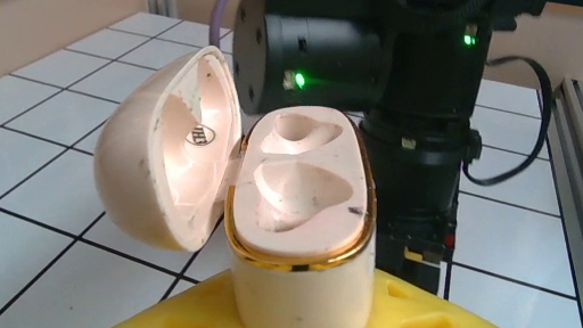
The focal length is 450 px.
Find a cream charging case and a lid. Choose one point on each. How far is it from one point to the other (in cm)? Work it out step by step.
Cream charging case: pixel (290, 187), depth: about 7.6 cm
Lid: pixel (185, 154), depth: about 8.7 cm
Difference in the image plane: about 2.1 cm
Depth difference = 8.7 - 7.6 = 1.1 cm
Distance = sqrt(difference in the image plane^2 + depth difference^2) = sqrt(2.1^2 + 1.1^2) = 2.4 cm
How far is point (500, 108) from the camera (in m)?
0.608
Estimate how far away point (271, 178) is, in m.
0.076
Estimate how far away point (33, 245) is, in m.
0.372
